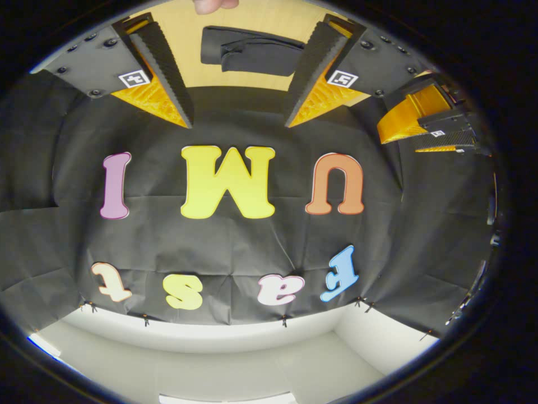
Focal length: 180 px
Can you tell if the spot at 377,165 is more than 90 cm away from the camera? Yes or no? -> No
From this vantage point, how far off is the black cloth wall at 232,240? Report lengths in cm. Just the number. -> 65.0
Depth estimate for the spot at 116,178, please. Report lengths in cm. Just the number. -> 49.5
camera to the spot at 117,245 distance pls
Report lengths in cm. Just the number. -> 53.6
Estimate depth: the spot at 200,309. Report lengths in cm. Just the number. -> 69.1
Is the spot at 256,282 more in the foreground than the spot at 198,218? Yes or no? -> No
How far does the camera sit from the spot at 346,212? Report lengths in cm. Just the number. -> 73.9
